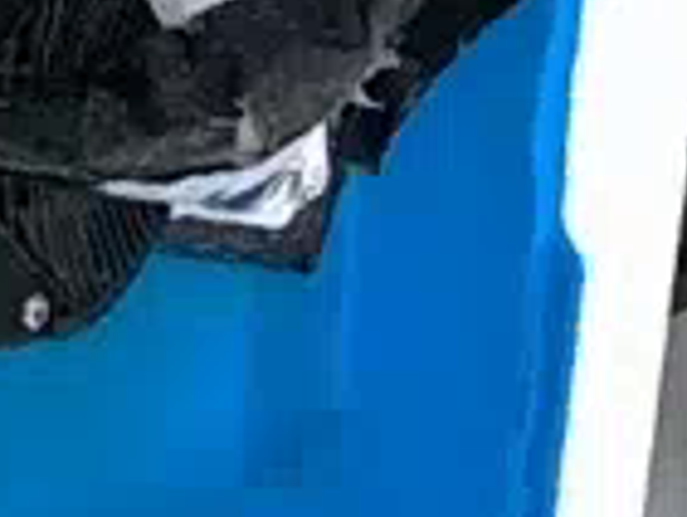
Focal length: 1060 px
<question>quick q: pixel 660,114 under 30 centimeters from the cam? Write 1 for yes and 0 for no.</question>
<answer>0</answer>
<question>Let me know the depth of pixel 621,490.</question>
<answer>52.6 centimeters</answer>
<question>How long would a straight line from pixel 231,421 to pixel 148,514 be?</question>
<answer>3.5 centimeters</answer>
